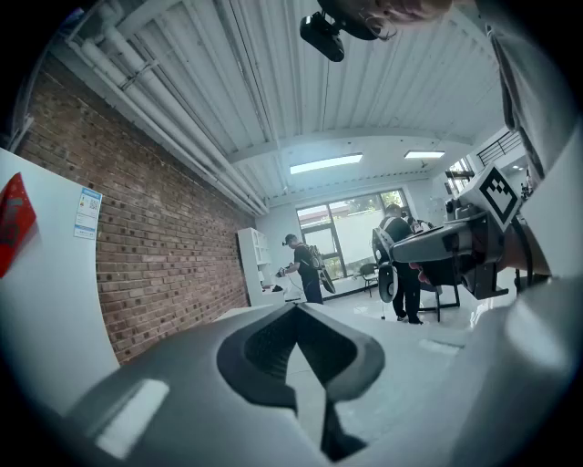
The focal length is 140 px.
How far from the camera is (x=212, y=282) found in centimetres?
139.5

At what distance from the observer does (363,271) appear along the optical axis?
2942 millimetres

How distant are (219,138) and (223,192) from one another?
87.0 centimetres

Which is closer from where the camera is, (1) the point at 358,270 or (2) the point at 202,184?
(2) the point at 202,184

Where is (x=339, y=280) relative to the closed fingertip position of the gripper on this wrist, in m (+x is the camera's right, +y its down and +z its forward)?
(1.148, 1.084, 3.124)

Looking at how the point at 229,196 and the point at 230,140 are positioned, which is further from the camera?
the point at 229,196

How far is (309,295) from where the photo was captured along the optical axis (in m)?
1.97

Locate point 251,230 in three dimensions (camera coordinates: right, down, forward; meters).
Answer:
(-0.670, -0.072, 2.213)

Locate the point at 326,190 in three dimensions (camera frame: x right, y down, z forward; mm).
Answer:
(861, -1133, 3364)

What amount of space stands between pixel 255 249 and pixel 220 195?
3.362 ft

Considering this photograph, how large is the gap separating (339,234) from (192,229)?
3.23 m

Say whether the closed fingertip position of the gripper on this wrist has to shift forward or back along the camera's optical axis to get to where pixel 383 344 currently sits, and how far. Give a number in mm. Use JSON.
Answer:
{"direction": "back", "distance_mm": 63}

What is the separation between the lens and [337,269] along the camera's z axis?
344.2 centimetres

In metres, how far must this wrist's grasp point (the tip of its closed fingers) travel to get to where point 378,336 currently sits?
0.07

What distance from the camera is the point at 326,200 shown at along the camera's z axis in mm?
3493

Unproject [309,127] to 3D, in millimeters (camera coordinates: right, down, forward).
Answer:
(218, -1416, 1542)

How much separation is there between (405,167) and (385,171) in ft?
2.18

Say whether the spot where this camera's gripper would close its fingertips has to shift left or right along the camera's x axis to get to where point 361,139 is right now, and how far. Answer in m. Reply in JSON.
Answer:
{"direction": "right", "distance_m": 0.962}

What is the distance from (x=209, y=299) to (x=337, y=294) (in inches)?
108.81

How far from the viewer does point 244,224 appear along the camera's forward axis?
107.30 inches

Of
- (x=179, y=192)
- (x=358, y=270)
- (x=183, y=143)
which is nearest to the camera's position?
(x=183, y=143)

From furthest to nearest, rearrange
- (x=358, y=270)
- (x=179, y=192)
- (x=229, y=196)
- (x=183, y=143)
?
(x=358, y=270) > (x=229, y=196) > (x=179, y=192) > (x=183, y=143)

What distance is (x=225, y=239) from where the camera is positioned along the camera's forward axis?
1.89 m

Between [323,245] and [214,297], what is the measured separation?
2.83 m

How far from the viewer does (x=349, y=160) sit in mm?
1897

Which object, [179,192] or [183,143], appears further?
[179,192]

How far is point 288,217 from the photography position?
11.118 feet
